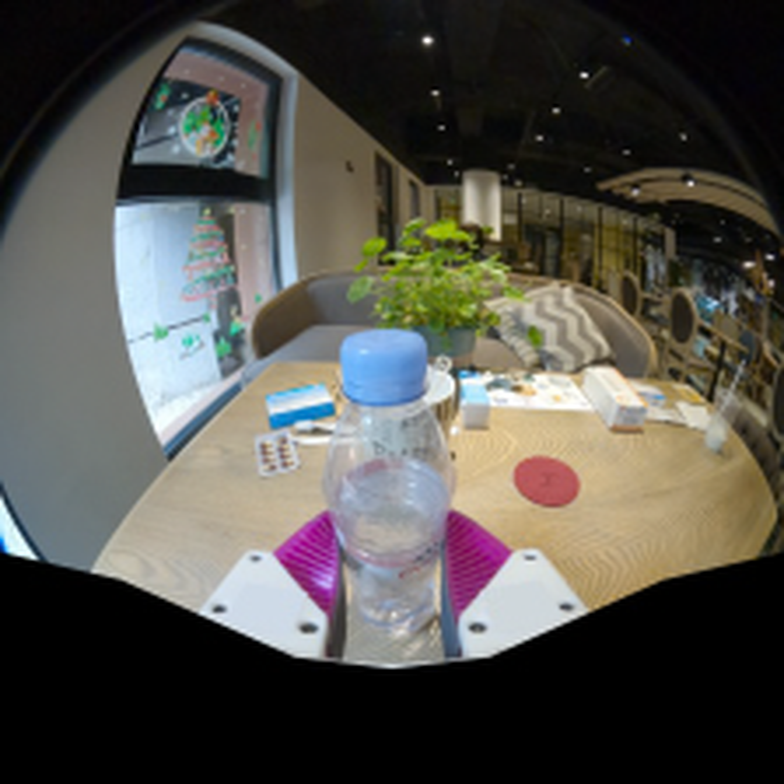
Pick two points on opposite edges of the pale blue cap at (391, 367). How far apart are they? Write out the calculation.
Actual span ≈ 2.6 cm
Edge pixels: (341, 367), (425, 367)
Apparent span = 425 - 341 = 84 px
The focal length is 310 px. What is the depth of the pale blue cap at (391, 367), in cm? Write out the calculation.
Depth = focal length * actual span / apparent span = 310 * 2.6 / 84 = 9.6 cm
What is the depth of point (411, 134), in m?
3.365
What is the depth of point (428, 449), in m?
0.100
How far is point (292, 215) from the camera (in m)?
1.520
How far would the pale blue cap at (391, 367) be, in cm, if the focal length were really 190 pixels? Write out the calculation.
Depth = focal length * actual span / apparent span = 190 * 2.6 / 84 = 5.9 cm
